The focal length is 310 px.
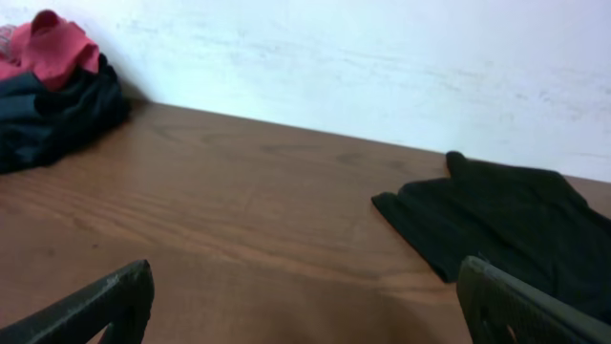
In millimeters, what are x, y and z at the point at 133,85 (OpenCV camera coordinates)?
(-351, -176, 637)

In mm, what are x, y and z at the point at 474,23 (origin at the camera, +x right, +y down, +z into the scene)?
(271, -232, 485)

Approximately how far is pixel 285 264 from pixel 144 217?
0.181 m

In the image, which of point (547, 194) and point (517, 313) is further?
point (547, 194)

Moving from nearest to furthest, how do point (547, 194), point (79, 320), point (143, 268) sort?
1. point (79, 320)
2. point (143, 268)
3. point (547, 194)

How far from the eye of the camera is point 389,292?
1.051ft

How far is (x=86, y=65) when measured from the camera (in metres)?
0.461

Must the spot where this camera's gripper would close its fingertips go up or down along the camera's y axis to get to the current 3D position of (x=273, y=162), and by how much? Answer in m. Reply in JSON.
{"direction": "up", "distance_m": 0.047}

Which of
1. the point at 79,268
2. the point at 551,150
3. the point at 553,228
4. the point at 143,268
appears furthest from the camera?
the point at 551,150

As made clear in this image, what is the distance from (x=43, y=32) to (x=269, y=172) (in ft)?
1.271

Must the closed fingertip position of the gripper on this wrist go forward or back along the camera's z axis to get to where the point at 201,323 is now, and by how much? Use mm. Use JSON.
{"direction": "forward", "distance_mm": 176}

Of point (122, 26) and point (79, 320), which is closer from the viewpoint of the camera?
point (79, 320)

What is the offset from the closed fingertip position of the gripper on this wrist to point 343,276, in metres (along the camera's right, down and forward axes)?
(0.044, 0.079, 0.236)

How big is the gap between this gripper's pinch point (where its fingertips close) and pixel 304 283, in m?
0.238

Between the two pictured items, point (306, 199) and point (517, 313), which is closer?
point (517, 313)

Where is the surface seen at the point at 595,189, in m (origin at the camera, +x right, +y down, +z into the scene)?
(0.526, 0.034, 0.551)

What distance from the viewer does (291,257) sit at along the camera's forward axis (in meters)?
0.345

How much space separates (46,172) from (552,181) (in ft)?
2.579

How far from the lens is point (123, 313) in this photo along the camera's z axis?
81 mm

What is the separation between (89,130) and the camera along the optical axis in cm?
48.2

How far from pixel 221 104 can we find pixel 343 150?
265 mm

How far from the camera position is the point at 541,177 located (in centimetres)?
53.4

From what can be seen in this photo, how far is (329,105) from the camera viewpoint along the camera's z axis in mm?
592

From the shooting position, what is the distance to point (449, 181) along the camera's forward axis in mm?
502

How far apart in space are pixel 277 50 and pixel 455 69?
1.020 ft

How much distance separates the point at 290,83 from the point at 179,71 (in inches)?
8.72

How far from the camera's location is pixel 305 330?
0.277 meters
